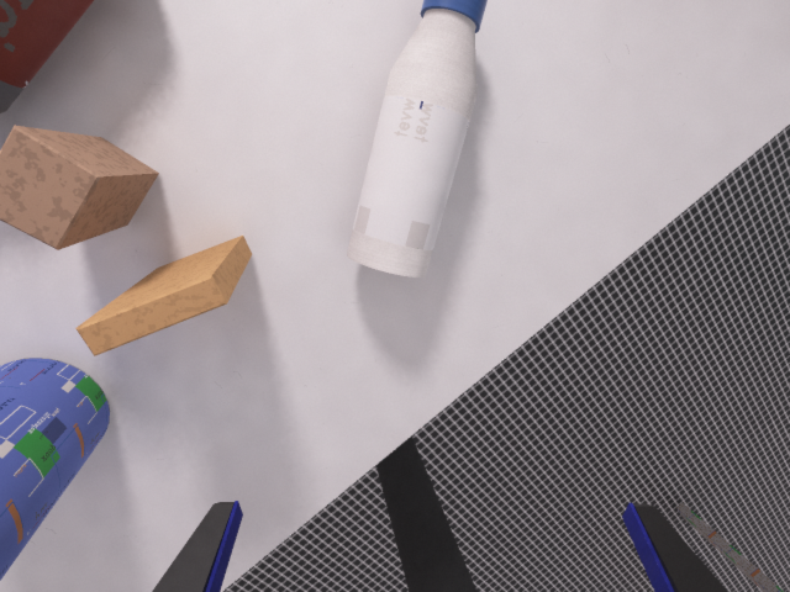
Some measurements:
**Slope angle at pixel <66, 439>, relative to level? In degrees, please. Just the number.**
90

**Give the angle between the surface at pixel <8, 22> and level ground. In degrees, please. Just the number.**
47

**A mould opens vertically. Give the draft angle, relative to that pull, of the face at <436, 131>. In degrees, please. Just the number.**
86

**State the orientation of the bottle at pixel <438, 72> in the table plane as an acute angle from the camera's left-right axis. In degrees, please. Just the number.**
75

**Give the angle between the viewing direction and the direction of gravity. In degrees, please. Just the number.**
21

